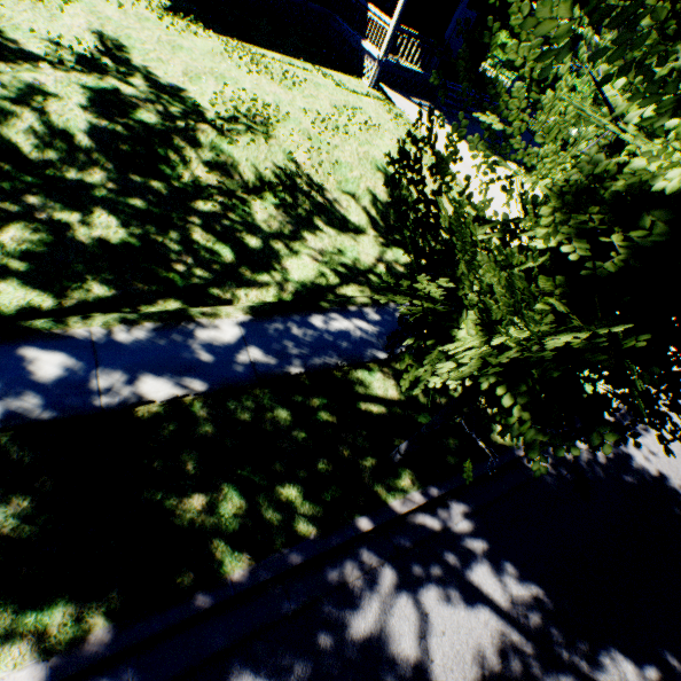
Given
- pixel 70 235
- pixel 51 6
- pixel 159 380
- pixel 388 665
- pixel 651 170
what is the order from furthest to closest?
pixel 51 6
pixel 70 235
pixel 159 380
pixel 388 665
pixel 651 170

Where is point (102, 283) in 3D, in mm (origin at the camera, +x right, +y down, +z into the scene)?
(-3264, -780, 4953)

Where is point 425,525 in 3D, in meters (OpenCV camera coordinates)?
(1.05, 2.29, 4.56)

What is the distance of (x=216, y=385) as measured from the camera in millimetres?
4543

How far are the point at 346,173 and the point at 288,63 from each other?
610cm

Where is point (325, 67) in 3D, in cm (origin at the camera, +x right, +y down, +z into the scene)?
(-61, -1040, 1393)

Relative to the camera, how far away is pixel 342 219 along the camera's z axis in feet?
26.9

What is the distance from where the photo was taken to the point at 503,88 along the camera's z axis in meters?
1.82

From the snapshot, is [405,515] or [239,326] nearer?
[405,515]

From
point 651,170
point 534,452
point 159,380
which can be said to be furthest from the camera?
point 159,380

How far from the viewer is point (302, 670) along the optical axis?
3261mm

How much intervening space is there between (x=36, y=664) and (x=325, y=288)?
18.3 ft

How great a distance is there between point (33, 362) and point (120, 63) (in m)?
7.34

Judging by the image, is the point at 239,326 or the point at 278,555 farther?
the point at 239,326

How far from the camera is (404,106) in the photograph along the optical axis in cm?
1386

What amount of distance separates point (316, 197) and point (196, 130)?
274 cm

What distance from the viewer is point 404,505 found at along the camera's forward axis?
449cm

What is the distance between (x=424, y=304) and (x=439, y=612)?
3472 mm

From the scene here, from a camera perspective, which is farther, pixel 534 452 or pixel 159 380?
pixel 159 380

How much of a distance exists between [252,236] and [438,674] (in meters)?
6.60

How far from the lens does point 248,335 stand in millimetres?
5224

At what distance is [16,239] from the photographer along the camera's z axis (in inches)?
190

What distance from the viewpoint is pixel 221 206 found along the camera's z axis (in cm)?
687
